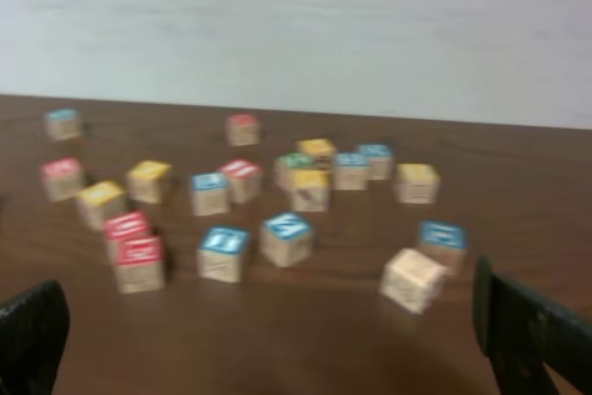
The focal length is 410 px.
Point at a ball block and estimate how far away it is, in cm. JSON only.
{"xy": [414, 275], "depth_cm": 29.4}
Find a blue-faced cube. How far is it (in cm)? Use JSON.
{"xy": [441, 240], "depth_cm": 32.5}
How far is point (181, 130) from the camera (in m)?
0.556
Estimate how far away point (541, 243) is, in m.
0.373
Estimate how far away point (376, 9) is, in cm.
53.6
